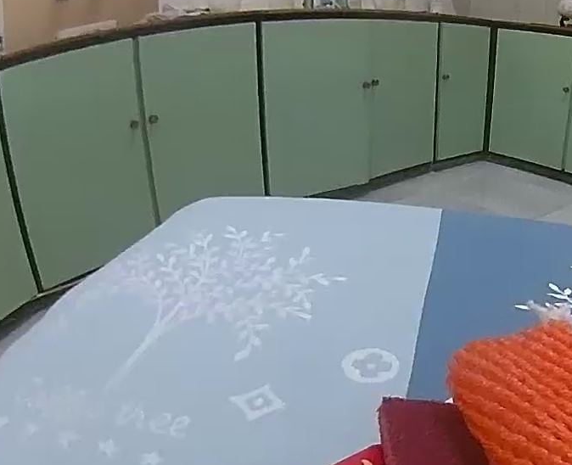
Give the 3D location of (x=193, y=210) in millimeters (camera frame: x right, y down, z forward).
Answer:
(-99, -26, 553)

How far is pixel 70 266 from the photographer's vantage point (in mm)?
1530

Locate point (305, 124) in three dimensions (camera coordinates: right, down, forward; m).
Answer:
(0.058, -0.402, 1.906)

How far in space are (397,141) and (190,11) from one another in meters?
1.033

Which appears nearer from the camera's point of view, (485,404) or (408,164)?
(485,404)

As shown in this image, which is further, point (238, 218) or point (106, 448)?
point (238, 218)

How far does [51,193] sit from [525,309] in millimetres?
1424

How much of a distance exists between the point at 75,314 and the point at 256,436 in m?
0.204

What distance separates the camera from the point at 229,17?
5.318 feet

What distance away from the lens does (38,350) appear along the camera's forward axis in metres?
0.337

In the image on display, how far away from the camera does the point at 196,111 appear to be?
165.5 cm

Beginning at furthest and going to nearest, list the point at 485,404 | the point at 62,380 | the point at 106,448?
the point at 62,380 → the point at 106,448 → the point at 485,404

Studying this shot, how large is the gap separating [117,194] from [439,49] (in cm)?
149.9

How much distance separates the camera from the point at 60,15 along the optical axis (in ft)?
4.875

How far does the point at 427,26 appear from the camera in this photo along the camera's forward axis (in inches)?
82.84

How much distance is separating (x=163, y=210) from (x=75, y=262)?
331mm

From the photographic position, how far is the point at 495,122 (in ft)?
8.231

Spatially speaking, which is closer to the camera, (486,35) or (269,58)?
(269,58)

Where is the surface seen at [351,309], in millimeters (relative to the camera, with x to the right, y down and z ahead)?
(44, 51, 340)

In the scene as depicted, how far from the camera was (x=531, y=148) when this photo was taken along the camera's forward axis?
236.3 cm

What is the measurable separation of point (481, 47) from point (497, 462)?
2.579m

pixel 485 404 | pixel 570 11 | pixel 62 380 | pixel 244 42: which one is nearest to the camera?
pixel 485 404

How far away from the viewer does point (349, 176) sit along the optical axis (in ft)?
6.876
